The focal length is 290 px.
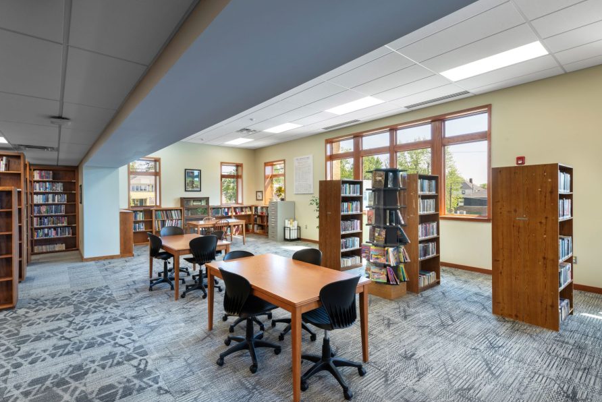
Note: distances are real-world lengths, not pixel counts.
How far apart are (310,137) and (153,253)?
569 centimetres

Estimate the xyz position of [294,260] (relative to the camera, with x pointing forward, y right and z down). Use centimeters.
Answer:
(360, -9, 72)

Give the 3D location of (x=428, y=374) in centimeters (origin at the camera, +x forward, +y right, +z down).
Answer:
(264, 107, 148)

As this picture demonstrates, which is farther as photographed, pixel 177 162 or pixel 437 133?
pixel 177 162

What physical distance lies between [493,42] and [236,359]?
4536mm

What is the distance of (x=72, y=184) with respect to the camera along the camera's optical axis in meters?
7.82

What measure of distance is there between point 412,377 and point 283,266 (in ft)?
5.04

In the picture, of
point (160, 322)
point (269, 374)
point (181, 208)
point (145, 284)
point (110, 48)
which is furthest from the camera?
point (181, 208)

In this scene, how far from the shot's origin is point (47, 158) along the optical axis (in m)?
6.31

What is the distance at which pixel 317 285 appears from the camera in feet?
8.68

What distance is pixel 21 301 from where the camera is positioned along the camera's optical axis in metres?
4.10

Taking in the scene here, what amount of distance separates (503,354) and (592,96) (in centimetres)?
408

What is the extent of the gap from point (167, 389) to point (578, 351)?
12.5ft

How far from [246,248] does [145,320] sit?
4.38 m

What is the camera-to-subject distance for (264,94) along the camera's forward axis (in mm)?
2343

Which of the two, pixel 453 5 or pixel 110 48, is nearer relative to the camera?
pixel 453 5

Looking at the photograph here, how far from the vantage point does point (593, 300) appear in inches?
174

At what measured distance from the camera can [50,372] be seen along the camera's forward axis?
250 centimetres

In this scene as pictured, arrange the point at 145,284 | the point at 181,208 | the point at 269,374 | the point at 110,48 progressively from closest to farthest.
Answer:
1. the point at 110,48
2. the point at 269,374
3. the point at 145,284
4. the point at 181,208

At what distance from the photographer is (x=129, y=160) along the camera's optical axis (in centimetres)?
574

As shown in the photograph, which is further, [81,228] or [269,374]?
[81,228]

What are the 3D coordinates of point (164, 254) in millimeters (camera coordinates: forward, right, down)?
(4923, -2373, 921)

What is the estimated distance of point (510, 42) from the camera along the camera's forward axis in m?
3.62
